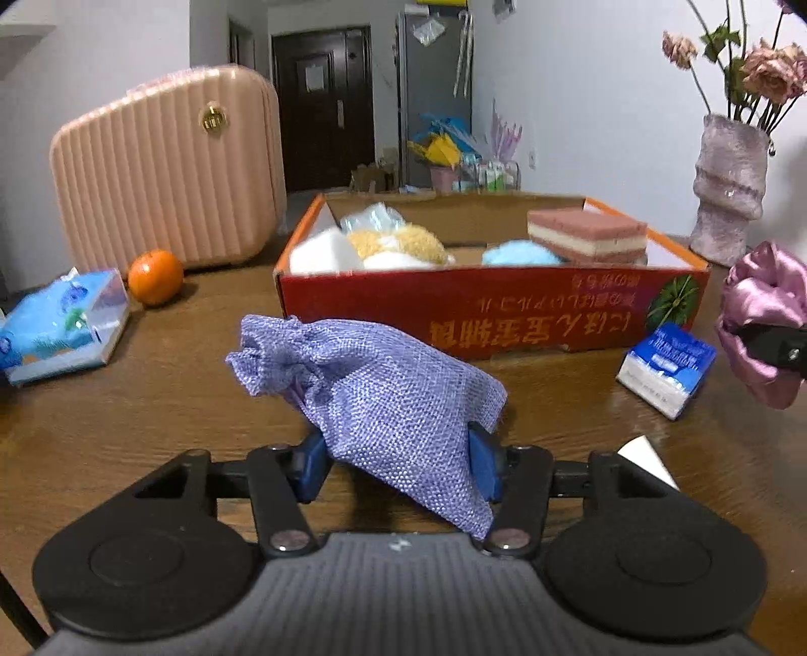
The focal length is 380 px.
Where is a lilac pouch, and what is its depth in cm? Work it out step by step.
Pixel: (393, 404)
Edge pixels: (242, 321), (468, 448)
Span in pixels = √((468 − 242)² + (448 − 321)²) = 259 px
Real span ≈ 9.8 cm
Depth = focal length × real span / span in pixels = 380 × 9.8 / 259 = 14.4 cm
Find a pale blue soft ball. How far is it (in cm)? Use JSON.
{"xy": [514, 254], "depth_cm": 33.4}
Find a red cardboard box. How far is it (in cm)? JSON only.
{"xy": [472, 311], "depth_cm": 22.9}
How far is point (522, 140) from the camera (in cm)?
171.6
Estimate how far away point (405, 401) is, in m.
0.133
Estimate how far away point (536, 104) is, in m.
1.476
